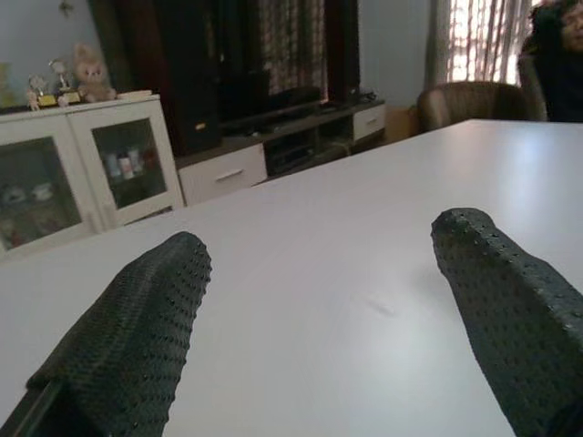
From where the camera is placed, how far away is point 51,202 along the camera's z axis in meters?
1.128

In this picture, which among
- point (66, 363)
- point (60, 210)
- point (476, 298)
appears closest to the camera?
point (66, 363)

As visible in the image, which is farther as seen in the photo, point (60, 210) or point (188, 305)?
point (60, 210)

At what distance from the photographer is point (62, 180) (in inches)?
44.35

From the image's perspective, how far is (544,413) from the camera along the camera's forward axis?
0.061 metres

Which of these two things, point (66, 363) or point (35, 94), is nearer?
point (66, 363)

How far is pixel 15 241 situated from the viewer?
1.056 meters

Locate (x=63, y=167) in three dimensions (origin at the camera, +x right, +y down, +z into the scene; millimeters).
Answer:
(-701, -151, 1110)

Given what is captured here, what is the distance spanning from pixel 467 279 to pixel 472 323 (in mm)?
10

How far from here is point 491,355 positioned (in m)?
0.077

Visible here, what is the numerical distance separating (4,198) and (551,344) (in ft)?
4.247

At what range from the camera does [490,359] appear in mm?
78

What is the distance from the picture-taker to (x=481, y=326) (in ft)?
0.269

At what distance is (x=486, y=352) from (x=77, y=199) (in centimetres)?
129.8

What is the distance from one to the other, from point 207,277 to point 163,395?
0.036m

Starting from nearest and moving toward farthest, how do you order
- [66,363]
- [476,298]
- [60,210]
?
[66,363]
[476,298]
[60,210]

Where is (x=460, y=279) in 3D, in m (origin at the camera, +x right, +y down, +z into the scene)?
(0.040, 0.015, 0.090)

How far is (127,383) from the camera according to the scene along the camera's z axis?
61 mm

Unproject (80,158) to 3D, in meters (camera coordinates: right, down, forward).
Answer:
(-0.664, -0.183, 1.138)

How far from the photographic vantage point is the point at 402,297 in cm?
32.9

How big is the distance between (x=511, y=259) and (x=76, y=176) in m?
1.294

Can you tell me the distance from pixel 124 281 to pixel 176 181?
140.9cm
